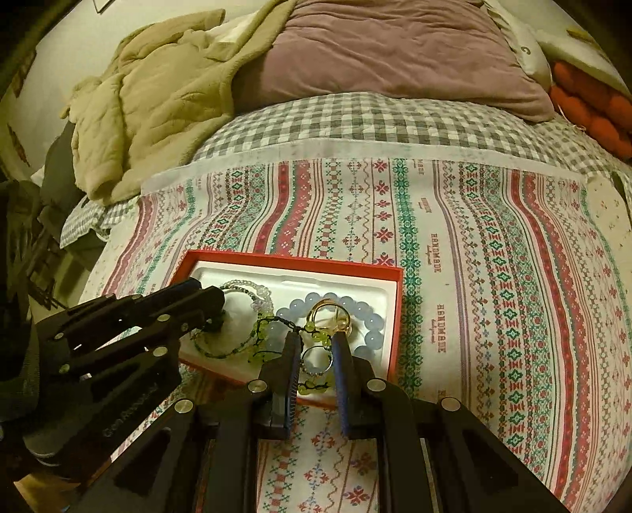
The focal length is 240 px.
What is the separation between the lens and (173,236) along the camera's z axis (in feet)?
0.973

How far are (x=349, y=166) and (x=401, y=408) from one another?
0.887ft

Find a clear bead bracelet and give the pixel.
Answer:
[252, 286]

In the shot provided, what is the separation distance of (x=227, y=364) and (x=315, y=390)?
0.205 feet

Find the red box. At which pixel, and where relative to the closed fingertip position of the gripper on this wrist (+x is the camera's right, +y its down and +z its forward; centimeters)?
(291,262), offset (-1.9, -4.7, 4.3)

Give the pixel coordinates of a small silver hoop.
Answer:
(316, 360)

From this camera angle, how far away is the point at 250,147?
1.063ft

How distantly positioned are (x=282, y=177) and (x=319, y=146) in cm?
6.4

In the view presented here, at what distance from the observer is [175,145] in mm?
389

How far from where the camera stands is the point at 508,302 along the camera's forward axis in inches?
6.44

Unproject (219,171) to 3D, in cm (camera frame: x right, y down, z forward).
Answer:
(-14.1, -15.3, 31.0)

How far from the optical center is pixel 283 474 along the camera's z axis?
13.5 centimetres

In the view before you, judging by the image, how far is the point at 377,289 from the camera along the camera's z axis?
0.161 metres

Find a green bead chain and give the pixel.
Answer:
(264, 328)

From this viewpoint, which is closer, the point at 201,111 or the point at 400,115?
the point at 400,115

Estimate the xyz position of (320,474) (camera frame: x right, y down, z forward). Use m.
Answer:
(0.003, 0.140, 0.131)

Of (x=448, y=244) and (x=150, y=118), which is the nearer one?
(x=448, y=244)

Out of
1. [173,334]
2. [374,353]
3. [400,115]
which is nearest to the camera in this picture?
[173,334]

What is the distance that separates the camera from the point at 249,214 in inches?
11.65

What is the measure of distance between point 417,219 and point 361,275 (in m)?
0.110

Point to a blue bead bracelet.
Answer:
(371, 320)

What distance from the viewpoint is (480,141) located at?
0.821 ft
